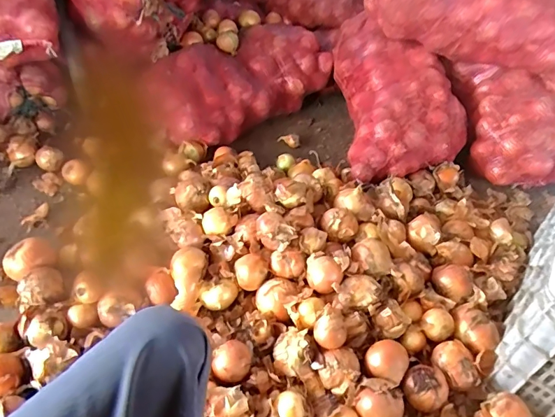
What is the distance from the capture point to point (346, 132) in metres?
1.424

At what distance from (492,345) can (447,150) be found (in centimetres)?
54.9

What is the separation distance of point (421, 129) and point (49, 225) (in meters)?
1.005

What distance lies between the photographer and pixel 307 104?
5.055ft

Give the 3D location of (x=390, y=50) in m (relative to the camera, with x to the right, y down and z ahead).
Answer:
(0.316, -0.443, 1.172)

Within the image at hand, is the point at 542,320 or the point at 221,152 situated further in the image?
the point at 221,152

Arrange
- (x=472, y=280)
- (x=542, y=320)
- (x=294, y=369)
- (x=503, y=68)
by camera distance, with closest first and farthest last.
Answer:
(x=542, y=320) → (x=294, y=369) → (x=472, y=280) → (x=503, y=68)

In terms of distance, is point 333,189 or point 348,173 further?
point 348,173

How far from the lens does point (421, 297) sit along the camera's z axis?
880mm

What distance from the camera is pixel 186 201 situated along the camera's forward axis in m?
0.972

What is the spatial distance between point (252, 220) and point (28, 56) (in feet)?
2.327

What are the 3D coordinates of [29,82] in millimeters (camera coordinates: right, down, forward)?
(-740, -375, 1253)

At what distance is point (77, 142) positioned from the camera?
1.185 metres

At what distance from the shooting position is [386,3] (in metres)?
1.043

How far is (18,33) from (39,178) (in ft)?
1.245

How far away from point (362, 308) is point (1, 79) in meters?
1.169

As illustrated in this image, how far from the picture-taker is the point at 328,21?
4.679 ft

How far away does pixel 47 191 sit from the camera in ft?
3.800

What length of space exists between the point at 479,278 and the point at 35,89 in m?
1.296

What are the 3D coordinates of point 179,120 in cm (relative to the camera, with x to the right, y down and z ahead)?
(-28.0, -25.2, 120.5)

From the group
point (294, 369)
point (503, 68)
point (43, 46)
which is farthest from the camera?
point (503, 68)

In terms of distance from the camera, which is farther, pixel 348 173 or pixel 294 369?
pixel 348 173

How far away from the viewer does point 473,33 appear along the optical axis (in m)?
1.069
